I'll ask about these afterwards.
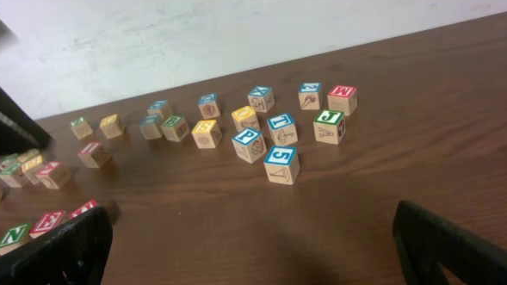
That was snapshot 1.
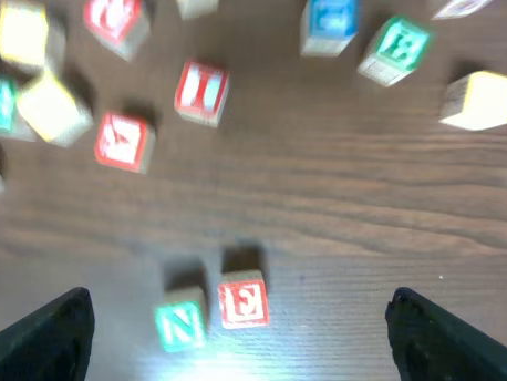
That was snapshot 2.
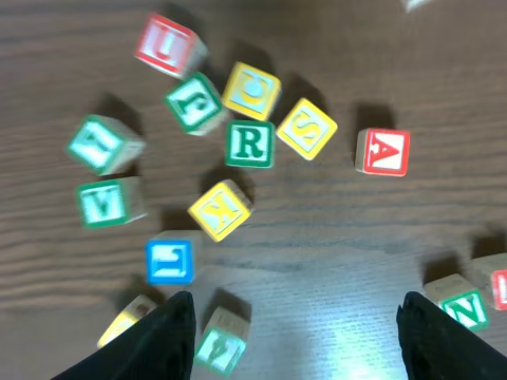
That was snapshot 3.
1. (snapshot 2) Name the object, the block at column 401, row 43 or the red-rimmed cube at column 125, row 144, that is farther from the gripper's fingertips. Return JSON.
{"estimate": "block"}
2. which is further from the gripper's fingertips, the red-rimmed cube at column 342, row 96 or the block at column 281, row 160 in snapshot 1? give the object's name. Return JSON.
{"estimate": "red-rimmed cube"}
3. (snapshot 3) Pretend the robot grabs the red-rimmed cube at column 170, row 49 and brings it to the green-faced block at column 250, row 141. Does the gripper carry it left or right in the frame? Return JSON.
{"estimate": "right"}
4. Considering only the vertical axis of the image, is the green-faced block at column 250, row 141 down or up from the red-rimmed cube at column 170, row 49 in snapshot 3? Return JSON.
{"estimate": "down"}
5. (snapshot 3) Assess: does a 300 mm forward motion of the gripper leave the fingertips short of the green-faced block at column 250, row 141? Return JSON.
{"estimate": false}
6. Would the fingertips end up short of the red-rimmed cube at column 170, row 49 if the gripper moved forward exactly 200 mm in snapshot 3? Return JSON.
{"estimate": false}
